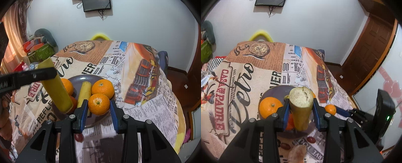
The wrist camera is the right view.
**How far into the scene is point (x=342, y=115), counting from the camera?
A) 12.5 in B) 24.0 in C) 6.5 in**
C

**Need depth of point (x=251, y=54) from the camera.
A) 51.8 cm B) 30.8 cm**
B

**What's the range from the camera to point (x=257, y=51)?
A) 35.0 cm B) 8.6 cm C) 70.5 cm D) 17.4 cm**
A

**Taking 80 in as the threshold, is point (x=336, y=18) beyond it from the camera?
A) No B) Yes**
A

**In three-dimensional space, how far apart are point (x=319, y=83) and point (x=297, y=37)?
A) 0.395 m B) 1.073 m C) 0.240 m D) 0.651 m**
B

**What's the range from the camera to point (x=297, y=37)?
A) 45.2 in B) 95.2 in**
A

